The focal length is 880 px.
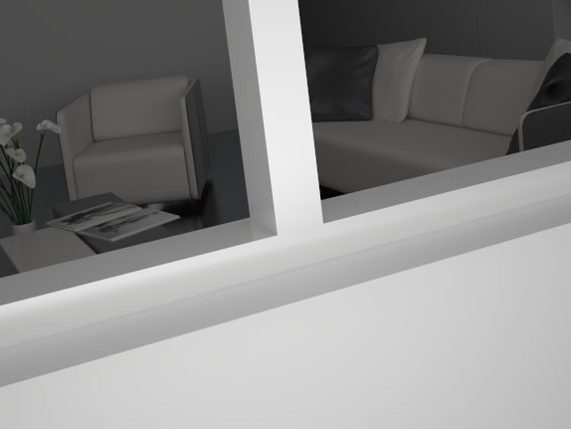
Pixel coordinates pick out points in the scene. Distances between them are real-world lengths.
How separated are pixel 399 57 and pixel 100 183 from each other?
1.88 meters

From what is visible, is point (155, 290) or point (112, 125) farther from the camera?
point (112, 125)

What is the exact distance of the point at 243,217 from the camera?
4.83m

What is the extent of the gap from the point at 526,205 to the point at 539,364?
25.6 inches

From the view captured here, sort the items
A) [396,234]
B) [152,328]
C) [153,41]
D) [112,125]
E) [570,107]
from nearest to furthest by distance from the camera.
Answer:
[152,328]
[396,234]
[570,107]
[112,125]
[153,41]

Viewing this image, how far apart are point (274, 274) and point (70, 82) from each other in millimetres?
5736

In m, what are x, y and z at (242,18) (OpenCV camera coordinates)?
(-0.07, -0.30, 1.30)

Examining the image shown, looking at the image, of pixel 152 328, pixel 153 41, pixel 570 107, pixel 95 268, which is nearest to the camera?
pixel 152 328

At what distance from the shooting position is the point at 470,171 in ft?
5.23

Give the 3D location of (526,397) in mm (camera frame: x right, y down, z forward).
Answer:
(553, 415, 2081)

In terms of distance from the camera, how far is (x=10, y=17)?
6459 mm

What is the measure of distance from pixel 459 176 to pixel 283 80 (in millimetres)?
426

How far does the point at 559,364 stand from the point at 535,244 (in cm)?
31

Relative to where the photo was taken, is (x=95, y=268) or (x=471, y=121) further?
(x=471, y=121)

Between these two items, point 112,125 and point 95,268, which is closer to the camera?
point 95,268

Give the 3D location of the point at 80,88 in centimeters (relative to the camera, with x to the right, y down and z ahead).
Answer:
(-162, -99, 680)

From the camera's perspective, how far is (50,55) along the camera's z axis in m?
6.64

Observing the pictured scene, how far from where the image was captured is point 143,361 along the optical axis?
166 centimetres

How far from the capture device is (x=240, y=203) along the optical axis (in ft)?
16.8

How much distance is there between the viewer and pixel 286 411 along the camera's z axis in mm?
1816

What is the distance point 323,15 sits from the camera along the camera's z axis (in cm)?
978

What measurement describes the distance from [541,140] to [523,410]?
5.22 feet

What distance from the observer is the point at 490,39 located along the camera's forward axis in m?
7.18
